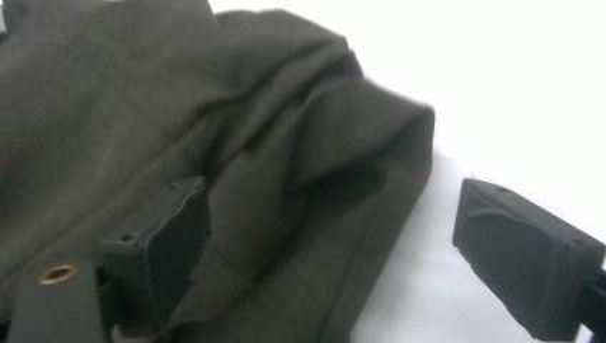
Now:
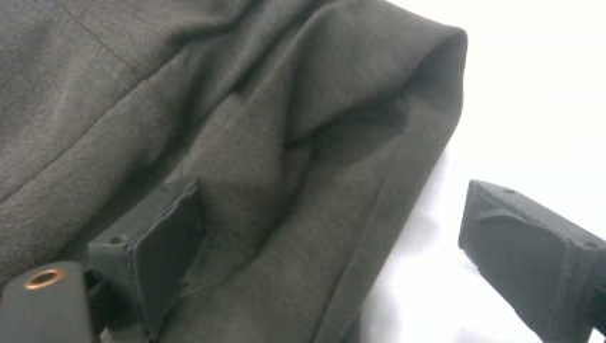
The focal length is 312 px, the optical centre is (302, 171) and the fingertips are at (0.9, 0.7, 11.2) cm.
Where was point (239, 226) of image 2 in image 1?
[242, 262]
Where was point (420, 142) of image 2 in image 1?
[397, 197]
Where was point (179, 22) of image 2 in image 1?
[203, 95]
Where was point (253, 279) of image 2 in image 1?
[258, 311]
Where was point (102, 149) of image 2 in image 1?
[138, 199]
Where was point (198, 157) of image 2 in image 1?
[213, 204]
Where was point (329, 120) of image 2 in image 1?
[323, 176]
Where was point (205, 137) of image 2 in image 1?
[219, 189]
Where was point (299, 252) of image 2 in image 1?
[298, 288]
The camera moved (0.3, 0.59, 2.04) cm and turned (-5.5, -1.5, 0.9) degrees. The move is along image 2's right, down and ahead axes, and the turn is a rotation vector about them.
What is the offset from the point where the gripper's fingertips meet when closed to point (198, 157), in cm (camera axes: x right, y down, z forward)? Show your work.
In image 1: (213, 204)
Lens distortion: small
Without the rotation = (213, 204) rotated by (5.5, 1.5, -0.9) degrees = (223, 175)
Disparity in x = 223 − 198 = 25 px
Pixels from centre = 223 − 302 = -79 px
Depth = (focal length × move right − pixels from centre × move ahead) ÷ disparity = (312 × 0.3 − (-79) × 2.04) ÷ 25 = (93.6 − (-161.16)) ÷ 25 = 254.76 ÷ 25 = 10.2 cm
Right of the camera = (x − centre x) × depth ÷ focal length = (198 − 302) × 10.2 ÷ 312 = -3.4 cm
Down from the camera = (y − centre y) × depth ÷ focal length = (157 − 171) × 10.2 ÷ 312 = -0.5 cm
From the fingertips = (right, down, depth) − fingertips = (-3.4, -0.5, 10.2) − (0.9, 0.7, 11.2) = (-4.3, -1.2, -1.0) cm
Between the fingers? maybe
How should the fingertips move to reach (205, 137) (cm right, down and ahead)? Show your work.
In image 1: (219, 189)
Lens distortion: small
Without the rotation = (219, 189) rotated by (5.5, 1.5, -0.9) degrees = (228, 160)
Disparity in x = 228 − 205 = 23 px
Pixels from centre = 228 − 302 = -74 px
Depth = (focal length × move right − pixels from centre × move ahead) ÷ disparity = (312 × 0.3 − (-74) × 2.04) ÷ 23 = (93.6 − (-150.96)) ÷ 23 = 244.56 ÷ 23 = 10.6 cm
Right of the camera = (x − centre x) × depth ÷ focal length = (205 − 302) × 10.6 ÷ 312 = -3.3 cm
Down from the camera = (y − centre y) × depth ÷ focal length = (137 − 171) × 10.6 ÷ 312 = -1.2 cm
From the fingertips = (right, down, depth) − fingertips = (-3.3, -1.2, 10.6) − (0.9, 0.7, 11.2) = (-4.2, -1.9, -0.6) cm
Between the fingers? no
